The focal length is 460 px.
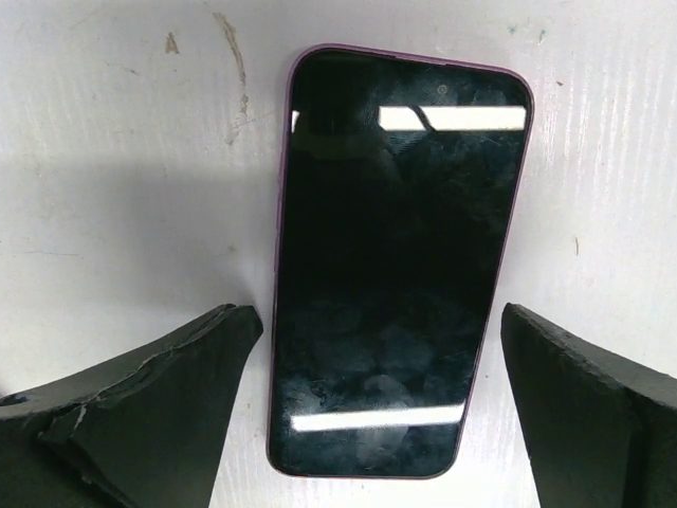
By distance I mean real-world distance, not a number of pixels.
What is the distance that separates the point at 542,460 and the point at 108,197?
0.459 feet

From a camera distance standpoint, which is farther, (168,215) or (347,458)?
(347,458)

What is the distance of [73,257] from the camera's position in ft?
0.483

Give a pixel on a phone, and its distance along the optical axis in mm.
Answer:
[399, 266], 146 mm

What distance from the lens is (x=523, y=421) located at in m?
0.122

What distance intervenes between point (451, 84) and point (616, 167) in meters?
0.066

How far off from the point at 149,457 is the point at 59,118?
0.322 ft

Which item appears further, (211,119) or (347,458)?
(347,458)

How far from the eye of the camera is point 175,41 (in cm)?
13.0

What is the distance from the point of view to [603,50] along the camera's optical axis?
0.135 meters

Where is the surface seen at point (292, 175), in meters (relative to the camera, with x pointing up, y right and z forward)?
(0.023, -0.013, 0.137)

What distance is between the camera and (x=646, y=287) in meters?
0.161

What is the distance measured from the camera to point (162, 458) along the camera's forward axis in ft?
0.313

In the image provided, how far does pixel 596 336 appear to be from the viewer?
0.543ft

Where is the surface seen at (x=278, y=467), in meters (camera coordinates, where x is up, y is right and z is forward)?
(-0.079, -0.022, 0.170)

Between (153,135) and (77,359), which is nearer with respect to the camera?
(153,135)

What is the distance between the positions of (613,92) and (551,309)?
0.249ft

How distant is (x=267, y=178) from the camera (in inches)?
5.61
